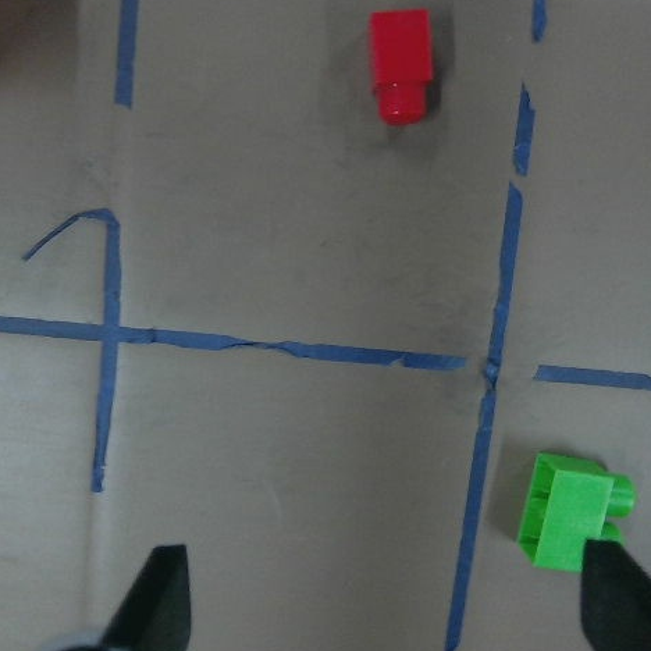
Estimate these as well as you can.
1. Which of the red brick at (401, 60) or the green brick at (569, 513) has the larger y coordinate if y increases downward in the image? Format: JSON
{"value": "the green brick"}
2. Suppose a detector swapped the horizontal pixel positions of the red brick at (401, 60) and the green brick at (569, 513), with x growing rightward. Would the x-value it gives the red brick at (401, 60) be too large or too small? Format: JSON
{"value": "too large"}
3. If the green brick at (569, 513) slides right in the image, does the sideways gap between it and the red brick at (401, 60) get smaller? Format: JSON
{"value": "no"}
